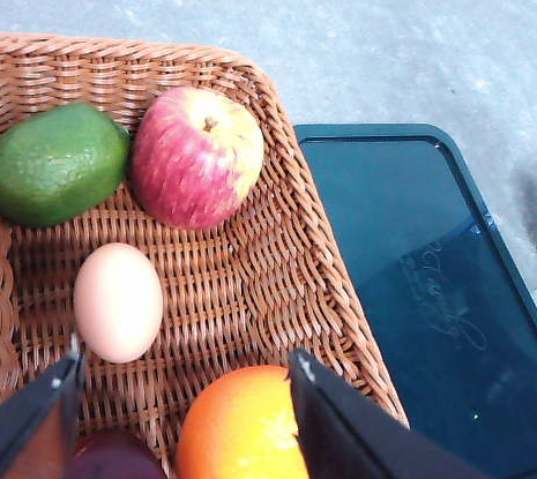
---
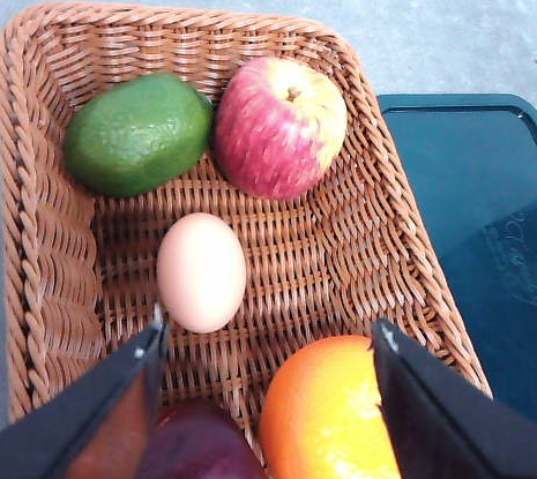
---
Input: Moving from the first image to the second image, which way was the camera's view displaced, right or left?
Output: Left.
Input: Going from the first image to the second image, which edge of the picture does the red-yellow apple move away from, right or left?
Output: Left.
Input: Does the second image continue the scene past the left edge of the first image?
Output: Yes.
